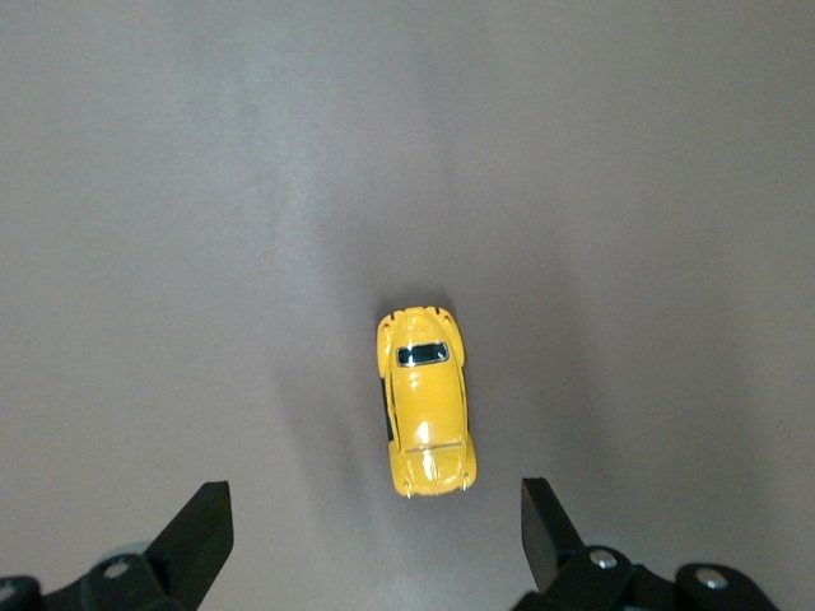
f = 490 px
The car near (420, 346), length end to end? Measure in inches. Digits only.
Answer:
4.2
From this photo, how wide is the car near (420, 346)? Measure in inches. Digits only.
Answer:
1.7
